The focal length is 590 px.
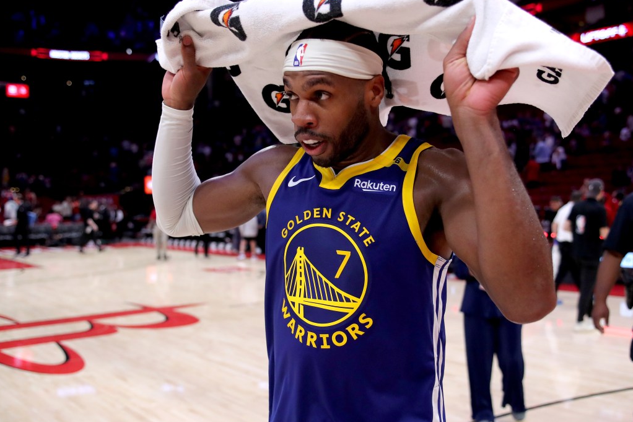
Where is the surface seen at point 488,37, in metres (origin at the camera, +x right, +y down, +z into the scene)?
(0.31, -0.32, 1.08)

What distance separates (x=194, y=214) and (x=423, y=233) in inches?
28.8

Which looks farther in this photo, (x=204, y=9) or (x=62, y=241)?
(x=62, y=241)

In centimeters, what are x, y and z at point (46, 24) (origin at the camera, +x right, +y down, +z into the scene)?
(-1264, -871, 2787)

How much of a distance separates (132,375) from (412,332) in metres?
4.63

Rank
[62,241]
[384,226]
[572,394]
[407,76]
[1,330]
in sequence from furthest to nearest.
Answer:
[62,241]
[1,330]
[572,394]
[407,76]
[384,226]

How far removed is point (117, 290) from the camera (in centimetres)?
1022

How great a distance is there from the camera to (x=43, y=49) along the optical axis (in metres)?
27.2

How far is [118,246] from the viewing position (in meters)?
20.0

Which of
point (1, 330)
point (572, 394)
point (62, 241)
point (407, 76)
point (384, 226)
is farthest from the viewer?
point (62, 241)

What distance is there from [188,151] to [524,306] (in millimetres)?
1008

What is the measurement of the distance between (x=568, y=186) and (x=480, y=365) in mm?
11447

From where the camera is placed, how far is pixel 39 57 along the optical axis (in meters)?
27.4

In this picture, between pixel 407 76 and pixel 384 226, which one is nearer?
pixel 384 226

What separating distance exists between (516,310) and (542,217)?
1151 centimetres

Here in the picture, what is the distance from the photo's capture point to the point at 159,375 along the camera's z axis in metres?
5.38

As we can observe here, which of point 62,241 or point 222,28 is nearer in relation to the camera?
point 222,28

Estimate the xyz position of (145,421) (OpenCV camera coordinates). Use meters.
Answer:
(-1.24, 1.53, 4.28)

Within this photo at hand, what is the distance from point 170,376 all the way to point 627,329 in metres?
5.53

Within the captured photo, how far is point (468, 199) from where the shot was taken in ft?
4.06

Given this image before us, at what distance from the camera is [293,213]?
1435mm

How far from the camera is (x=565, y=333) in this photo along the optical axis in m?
7.08

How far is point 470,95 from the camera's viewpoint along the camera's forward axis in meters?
1.11
